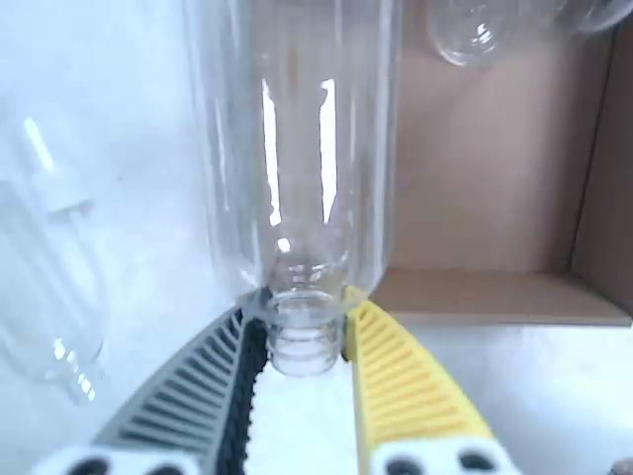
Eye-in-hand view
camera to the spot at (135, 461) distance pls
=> 0.074 meters from the camera.
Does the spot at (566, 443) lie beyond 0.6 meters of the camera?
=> No
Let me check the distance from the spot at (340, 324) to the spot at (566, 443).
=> About 0.223 meters.
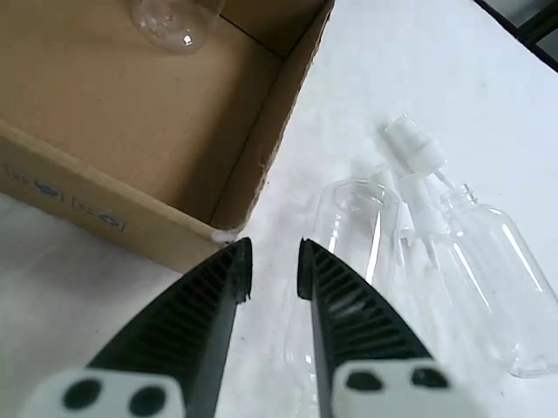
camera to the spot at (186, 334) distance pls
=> 0.091 meters from the camera.
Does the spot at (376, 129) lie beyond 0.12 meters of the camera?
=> Yes
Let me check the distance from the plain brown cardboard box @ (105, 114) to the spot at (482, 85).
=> About 0.344 meters.
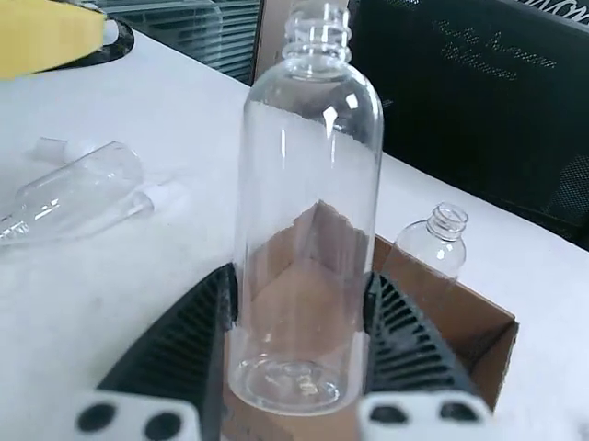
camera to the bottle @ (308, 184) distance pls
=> 0.120 meters from the camera.
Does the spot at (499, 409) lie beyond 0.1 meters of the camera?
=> Yes
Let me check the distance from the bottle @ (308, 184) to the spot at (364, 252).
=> About 0.029 meters.
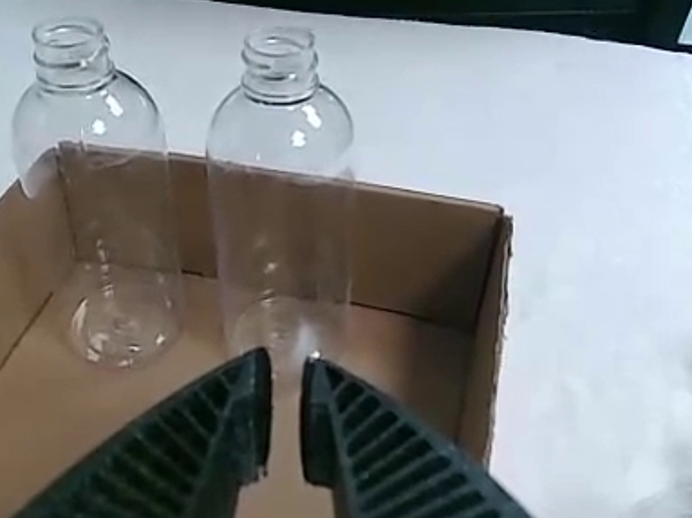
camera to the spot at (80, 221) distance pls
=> 0.242 meters from the camera.
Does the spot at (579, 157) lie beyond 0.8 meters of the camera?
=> No
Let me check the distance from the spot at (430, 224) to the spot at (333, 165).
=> About 0.051 meters.
